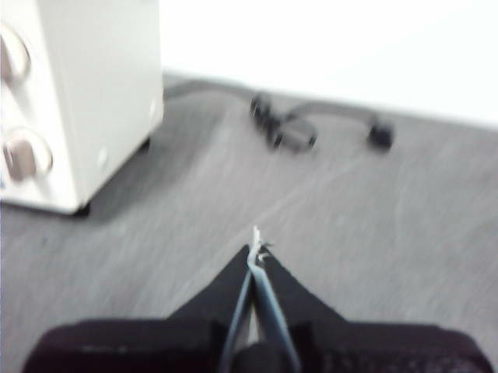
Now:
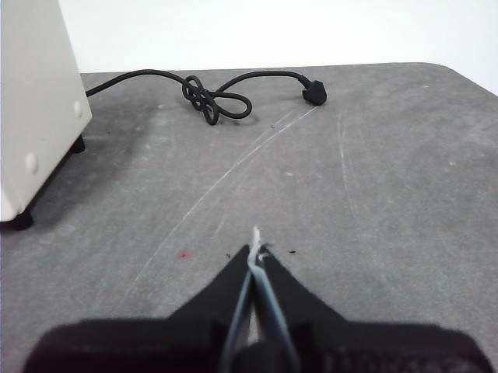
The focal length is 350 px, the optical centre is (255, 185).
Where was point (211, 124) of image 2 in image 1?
[271, 147]
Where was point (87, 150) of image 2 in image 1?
[152, 152]
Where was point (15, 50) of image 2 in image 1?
[114, 52]
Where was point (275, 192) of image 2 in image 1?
[325, 235]
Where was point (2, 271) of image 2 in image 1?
[53, 255]
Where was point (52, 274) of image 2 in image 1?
[98, 270]
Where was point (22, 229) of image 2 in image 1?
[78, 220]
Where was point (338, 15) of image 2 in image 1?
[420, 64]
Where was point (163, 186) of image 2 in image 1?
[215, 203]
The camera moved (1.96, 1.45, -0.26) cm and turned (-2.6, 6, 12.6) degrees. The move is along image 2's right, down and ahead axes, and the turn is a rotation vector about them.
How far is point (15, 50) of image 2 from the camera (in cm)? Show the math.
Match in image 1: (114, 52)
Lens distortion: small
Without the rotation = (114, 52) rotated by (2.6, -6, -12.6) degrees = (37, 67)
Shift in x = 37 - 15 = 22 px
Pixels from centre = 37 - 255 = -218 px
Depth = (focal length · move right - pixels from centre · move ahead) / shift = (350 · 1.96 - (-218) · (-0.26)) / 22 = (686 - 56.68) / 22 = 629.32 / 22 = 28.6 cm
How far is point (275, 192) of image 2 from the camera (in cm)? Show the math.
Match in image 1: (325, 235)
Lens distortion: small
Without the rotation = (325, 235) rotated by (2.6, -6, -12.6) degrees = (295, 206)
Shift in x = 295 - 275 = 20 px
Pixels from centre = 295 - 255 = 40 px
Depth = (focal length · move right - pixels from centre · move ahead) / shift = (350 · 1.96 - 40 · (-0.26)) / 20 = (686 - (-10.4)) / 20 = 696.4 / 20 = 34.8 cm
